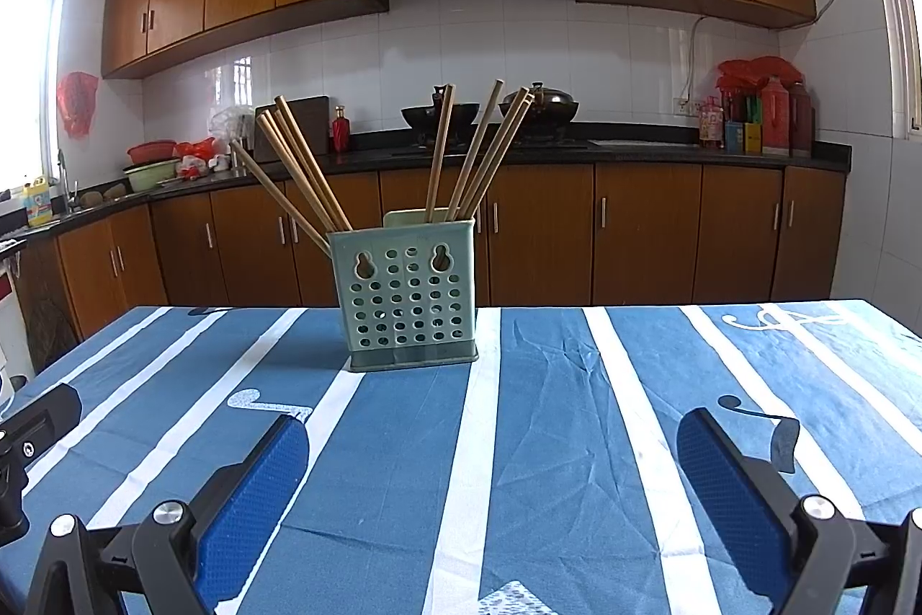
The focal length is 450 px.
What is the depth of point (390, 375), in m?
0.42
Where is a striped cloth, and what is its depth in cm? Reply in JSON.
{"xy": [493, 563], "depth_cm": 21.9}
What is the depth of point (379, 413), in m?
0.36
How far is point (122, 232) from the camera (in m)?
1.37
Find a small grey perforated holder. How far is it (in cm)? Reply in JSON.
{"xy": [405, 277], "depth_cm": 40.0}
